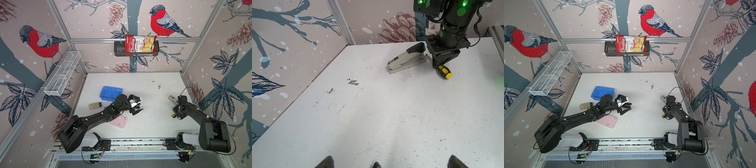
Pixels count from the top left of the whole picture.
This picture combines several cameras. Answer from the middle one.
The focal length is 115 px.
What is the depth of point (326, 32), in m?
0.617
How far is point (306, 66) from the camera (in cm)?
54.3
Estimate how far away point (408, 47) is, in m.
0.530
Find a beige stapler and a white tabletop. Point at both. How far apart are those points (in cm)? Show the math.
Beige stapler: pixel (405, 60), depth ≈ 41.6 cm
White tabletop: pixel (386, 110), depth ≈ 33.5 cm
Gap in the image plane ≈ 17.3 cm
Depth gap = 41.6 − 33.5 = 8.1 cm
Distance = √(gap in the image plane² + depth gap²) = √(17.3² + 8.1²) = 19.1 cm
